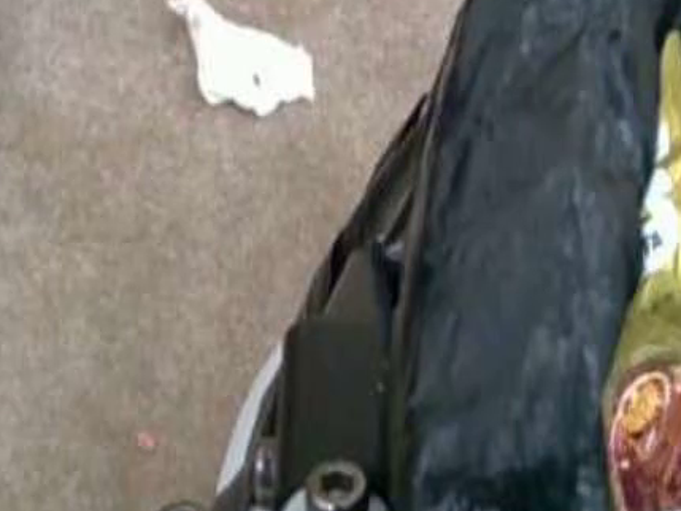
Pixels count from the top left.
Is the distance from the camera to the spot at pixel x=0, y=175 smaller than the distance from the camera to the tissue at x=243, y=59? Yes
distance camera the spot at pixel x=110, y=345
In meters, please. Roughly 0.517 metres.
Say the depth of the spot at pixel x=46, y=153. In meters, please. The spot at pixel x=46, y=153 sits about 0.556 metres away.
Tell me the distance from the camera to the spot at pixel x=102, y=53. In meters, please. Somewhere near 0.605 metres.
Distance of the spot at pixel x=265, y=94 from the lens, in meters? Close to 0.636 metres.
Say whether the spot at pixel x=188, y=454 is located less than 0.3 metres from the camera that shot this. No
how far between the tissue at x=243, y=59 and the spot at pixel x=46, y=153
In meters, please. Around 0.167 metres.
